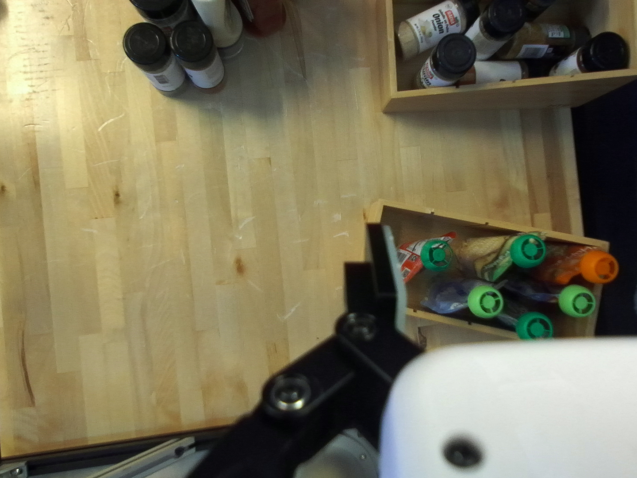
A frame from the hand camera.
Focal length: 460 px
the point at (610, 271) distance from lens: 444 mm.
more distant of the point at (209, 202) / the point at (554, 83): The point at (209, 202).
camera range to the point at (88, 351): 583 mm.
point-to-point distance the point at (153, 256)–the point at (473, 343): 428 mm.
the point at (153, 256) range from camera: 588 mm.
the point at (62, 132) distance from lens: 582 mm.
